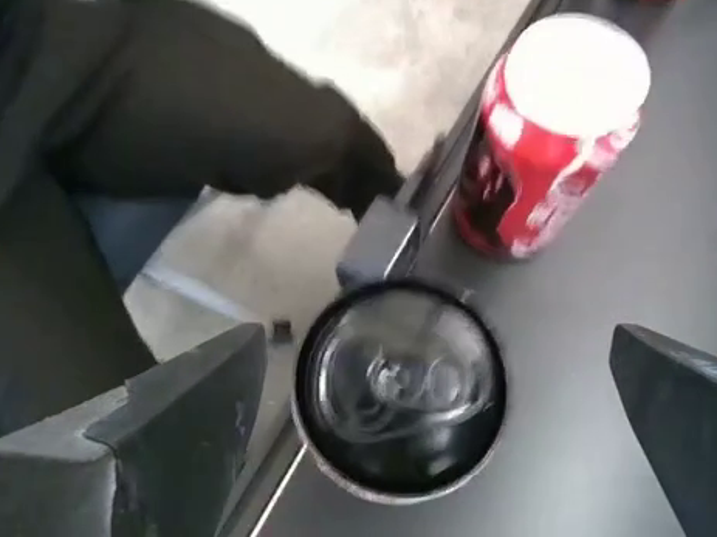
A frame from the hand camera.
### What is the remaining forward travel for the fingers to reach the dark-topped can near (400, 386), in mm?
8 mm

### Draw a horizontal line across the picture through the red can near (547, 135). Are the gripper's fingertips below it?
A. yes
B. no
A

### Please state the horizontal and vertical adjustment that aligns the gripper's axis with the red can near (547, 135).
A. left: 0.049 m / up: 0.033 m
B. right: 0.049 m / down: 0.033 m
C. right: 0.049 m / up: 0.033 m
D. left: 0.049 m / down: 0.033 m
C

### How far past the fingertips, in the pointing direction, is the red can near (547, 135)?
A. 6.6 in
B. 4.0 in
B

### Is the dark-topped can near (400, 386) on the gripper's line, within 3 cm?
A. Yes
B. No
A

